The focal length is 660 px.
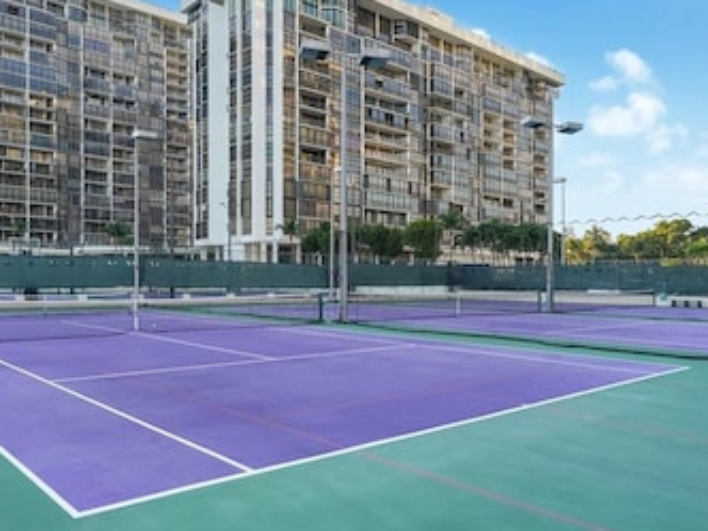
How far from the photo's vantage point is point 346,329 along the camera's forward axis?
22.6 metres

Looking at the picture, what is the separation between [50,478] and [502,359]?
425 inches

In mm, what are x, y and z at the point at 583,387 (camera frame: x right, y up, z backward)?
(3915, -2088, -11408)

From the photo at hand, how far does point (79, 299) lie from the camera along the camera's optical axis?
35.2 meters

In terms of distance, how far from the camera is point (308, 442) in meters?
7.48

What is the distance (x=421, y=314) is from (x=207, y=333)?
13.4 m

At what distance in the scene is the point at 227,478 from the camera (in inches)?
241

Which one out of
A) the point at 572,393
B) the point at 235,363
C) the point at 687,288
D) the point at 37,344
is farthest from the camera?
the point at 687,288

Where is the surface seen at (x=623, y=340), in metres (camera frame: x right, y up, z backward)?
(7.92, -2.21, -19.65)

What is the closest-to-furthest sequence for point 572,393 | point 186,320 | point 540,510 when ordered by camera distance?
point 540,510 → point 572,393 → point 186,320

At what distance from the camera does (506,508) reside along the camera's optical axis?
5440 millimetres

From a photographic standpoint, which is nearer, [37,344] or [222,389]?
[222,389]

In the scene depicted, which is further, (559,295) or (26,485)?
(559,295)

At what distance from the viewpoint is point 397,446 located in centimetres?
735

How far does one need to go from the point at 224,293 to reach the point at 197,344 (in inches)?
994

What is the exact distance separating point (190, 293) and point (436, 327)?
922 inches

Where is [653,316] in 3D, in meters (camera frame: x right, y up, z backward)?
(13.32, -2.30, -29.79)

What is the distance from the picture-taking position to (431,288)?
5844 centimetres

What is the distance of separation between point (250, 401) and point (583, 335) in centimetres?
1410

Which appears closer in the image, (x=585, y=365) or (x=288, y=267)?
(x=585, y=365)

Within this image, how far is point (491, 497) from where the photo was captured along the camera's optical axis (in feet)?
18.7

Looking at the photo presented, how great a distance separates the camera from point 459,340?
1924cm

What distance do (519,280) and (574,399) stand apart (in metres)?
41.8
